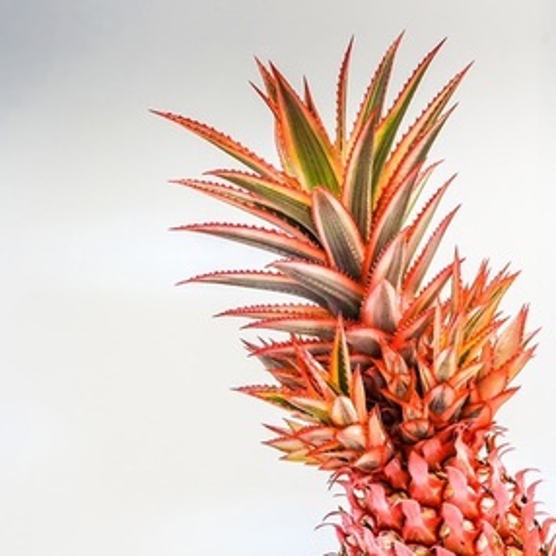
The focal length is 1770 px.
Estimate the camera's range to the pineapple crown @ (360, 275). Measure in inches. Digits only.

26.4

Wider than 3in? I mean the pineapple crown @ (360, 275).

yes

